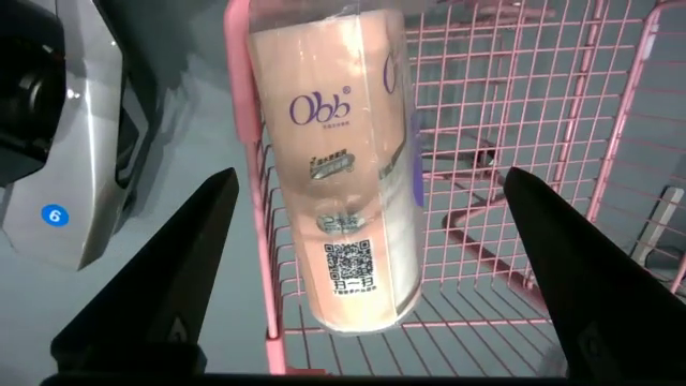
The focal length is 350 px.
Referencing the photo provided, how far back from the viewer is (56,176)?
530 mm

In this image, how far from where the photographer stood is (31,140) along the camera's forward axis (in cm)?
50.0

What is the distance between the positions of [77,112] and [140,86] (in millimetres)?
105

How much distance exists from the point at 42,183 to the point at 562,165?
0.897 metres

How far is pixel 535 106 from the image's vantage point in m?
0.642

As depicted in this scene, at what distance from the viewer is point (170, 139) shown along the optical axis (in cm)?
60.9

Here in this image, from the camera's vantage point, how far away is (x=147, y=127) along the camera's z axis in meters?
0.535

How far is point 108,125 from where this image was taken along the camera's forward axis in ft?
1.665

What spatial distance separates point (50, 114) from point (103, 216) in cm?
17.8

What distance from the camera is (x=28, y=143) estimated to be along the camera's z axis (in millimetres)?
501

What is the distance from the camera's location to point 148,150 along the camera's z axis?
23.93 inches

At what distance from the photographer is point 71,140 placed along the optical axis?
0.507 m

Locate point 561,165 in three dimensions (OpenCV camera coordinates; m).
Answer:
(0.425, -0.053, 0.675)

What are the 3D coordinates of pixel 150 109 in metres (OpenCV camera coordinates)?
(-0.317, -0.138, 0.580)

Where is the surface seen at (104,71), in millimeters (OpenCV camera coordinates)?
(-324, -166, 476)

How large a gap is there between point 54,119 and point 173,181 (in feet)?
0.655

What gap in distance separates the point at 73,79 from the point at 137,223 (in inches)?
11.80
